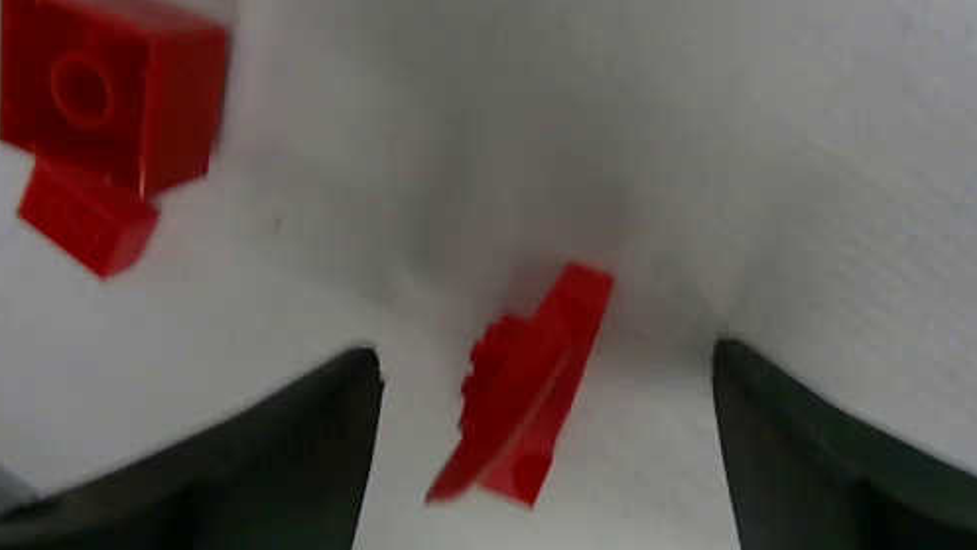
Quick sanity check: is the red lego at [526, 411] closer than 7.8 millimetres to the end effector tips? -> No.
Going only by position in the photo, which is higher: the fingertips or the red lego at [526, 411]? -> The fingertips.
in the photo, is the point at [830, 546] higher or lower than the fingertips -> Lower.
